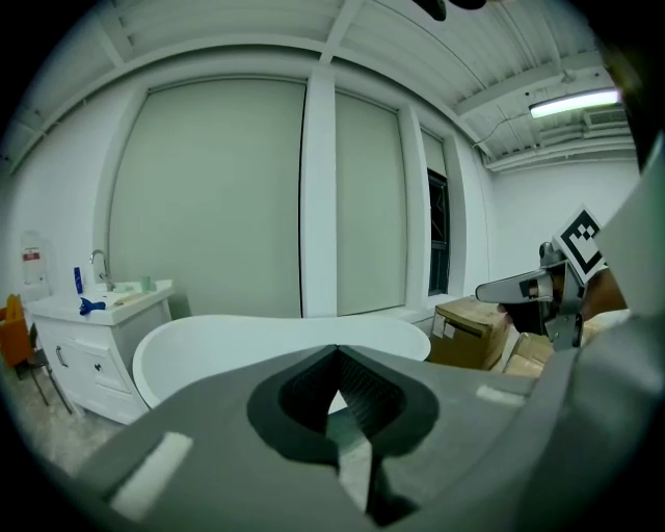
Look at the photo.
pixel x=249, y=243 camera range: 91.1 cm
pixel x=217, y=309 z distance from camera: 86.2 cm
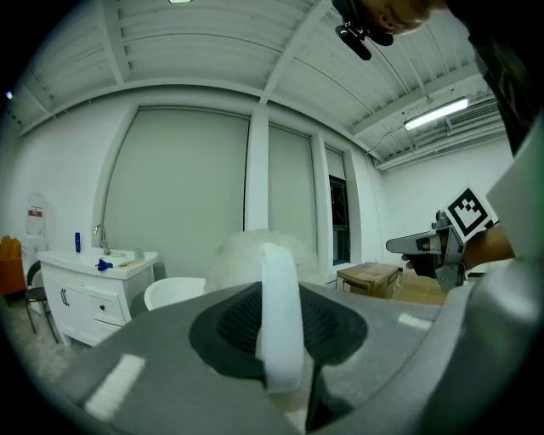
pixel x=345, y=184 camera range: 213.2 cm
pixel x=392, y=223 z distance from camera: 239.3 cm
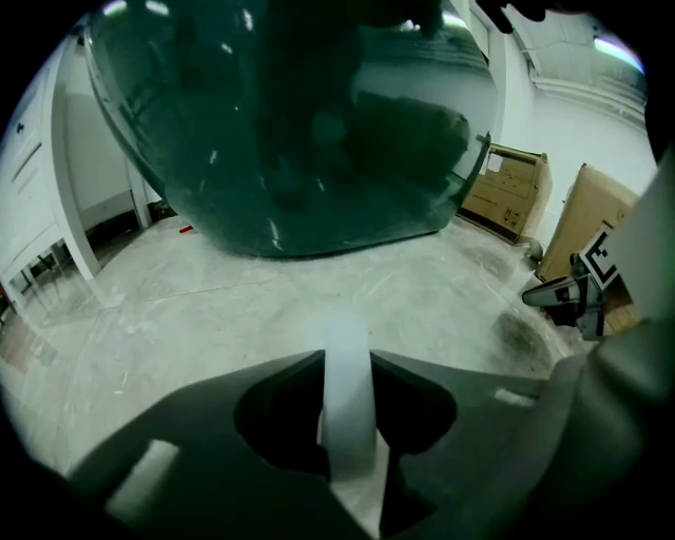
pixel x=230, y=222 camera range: 19.4 cm
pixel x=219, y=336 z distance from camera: 14.8 cm
